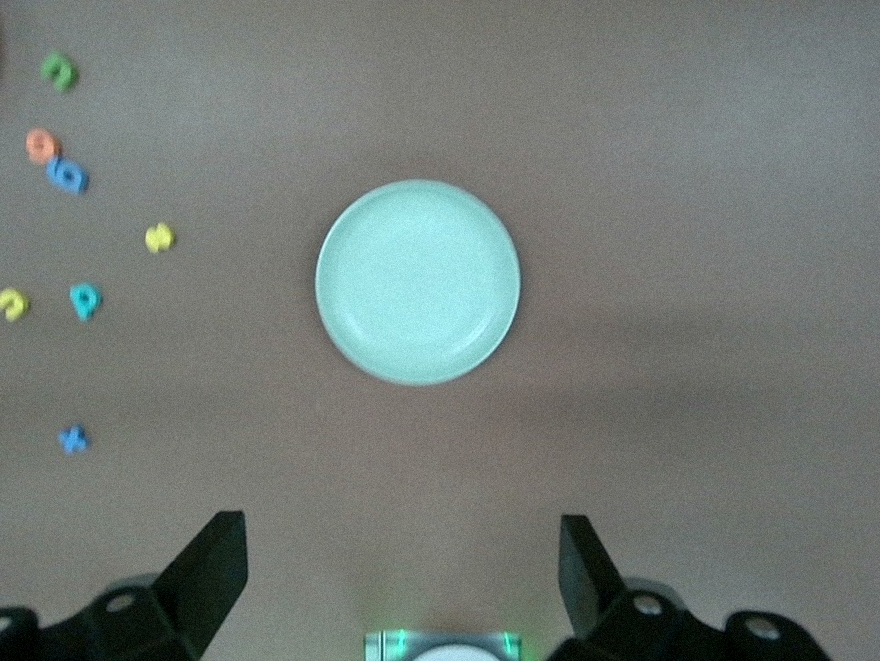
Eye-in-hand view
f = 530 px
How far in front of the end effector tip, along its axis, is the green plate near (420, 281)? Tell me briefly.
Around 39 cm to go.

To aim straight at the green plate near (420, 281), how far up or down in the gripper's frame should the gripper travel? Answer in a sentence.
Move 7 cm up.

